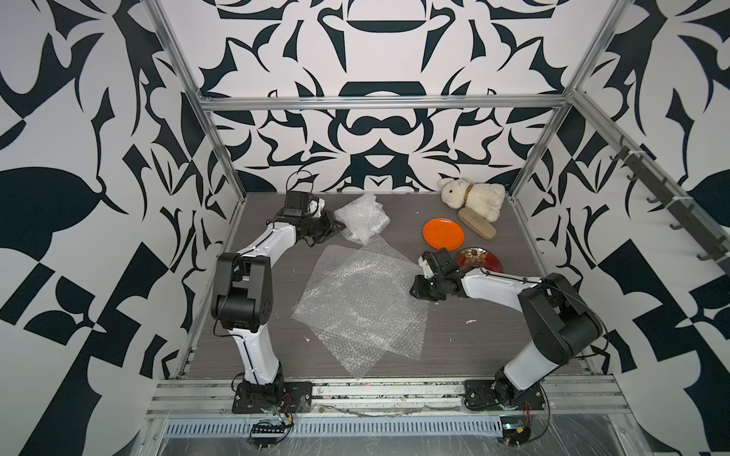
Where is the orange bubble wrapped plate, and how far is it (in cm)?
(443, 234), 108.8 cm
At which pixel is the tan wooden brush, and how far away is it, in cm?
(478, 224), 109.2 cm
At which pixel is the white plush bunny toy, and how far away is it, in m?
(485, 199), 1.093 m
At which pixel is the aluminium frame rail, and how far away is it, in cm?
(435, 98), 96.3 cm
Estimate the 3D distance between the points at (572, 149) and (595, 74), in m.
0.217
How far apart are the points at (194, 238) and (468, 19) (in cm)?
105.4
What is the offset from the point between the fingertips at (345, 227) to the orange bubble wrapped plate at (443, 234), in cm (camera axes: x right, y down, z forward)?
36.3, 2.7, 14.4
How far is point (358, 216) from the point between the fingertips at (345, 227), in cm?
6.0
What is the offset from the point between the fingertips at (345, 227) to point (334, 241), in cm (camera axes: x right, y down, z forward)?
-3.1, 4.1, -3.9
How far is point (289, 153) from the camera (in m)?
1.122
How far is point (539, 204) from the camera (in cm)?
111.4
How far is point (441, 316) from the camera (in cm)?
88.6
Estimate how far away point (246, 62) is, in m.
0.856
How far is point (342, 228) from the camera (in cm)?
91.9
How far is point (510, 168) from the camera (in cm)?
117.5
